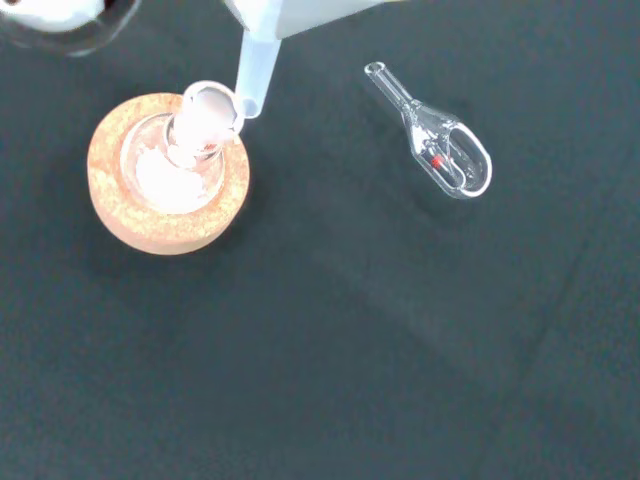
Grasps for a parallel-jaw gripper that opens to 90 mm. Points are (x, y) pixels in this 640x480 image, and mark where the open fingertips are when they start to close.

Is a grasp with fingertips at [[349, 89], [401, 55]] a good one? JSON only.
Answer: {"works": false, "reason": "off_balance"}

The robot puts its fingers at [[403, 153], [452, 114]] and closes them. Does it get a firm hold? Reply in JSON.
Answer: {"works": true}

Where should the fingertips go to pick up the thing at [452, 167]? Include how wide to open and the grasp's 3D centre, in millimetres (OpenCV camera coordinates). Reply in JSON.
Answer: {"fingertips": [[385, 146], [475, 120]], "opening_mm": 71, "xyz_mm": [70, -70, 394]}

